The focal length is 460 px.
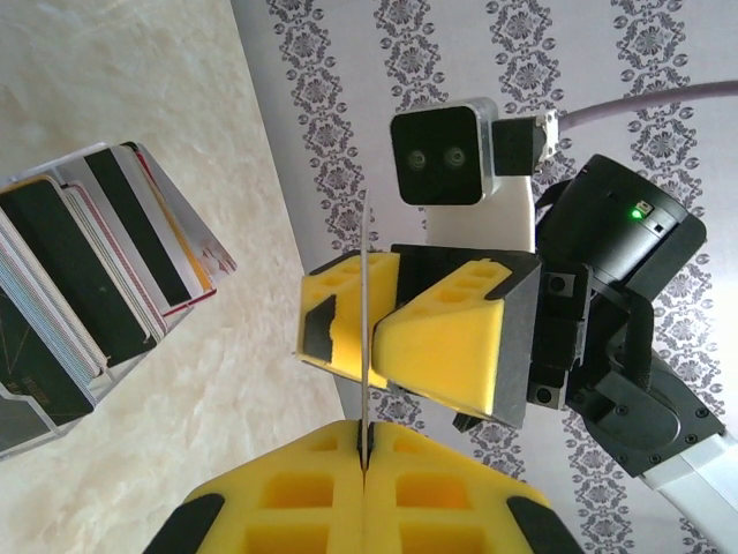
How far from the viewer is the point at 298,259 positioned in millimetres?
620

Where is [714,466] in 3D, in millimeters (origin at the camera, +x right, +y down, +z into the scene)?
(200, 105, 254)

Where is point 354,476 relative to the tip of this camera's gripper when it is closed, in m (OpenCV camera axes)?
(-0.002, -0.004, -0.025)

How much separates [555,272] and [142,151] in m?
0.20

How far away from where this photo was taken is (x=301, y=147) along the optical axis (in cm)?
63.1

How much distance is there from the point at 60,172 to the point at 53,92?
11.8 centimetres

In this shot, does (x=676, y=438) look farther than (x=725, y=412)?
No

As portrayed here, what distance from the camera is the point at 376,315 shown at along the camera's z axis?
0.18 meters

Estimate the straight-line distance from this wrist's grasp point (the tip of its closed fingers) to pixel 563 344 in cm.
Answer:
11.4

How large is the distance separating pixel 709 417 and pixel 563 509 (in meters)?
0.50

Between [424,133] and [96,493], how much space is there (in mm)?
263

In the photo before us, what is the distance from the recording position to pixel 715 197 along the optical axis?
1.738ft

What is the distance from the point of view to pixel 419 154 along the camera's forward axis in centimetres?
19.5

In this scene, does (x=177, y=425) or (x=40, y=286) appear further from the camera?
(x=177, y=425)

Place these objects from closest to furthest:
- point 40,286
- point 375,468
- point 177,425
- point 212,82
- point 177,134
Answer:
point 375,468
point 40,286
point 177,425
point 177,134
point 212,82

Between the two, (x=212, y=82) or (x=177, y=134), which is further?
(x=212, y=82)

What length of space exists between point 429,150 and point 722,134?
516 millimetres

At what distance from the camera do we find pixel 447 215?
0.678 feet

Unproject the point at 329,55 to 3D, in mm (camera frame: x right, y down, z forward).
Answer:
(-43, -297, 597)

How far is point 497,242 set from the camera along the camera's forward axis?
0.20 m

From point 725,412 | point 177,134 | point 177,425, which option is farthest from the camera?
point 725,412

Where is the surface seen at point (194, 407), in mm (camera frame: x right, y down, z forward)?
(-130, 99, 352)

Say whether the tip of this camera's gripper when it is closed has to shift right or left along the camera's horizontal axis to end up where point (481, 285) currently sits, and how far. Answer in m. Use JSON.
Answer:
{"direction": "right", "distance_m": 0.038}

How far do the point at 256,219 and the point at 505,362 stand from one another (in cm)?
42.9

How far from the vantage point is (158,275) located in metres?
0.24

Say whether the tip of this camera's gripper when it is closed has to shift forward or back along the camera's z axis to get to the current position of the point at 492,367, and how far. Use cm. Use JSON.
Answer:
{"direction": "forward", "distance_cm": 3.6}

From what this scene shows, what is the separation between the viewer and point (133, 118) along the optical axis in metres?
0.35
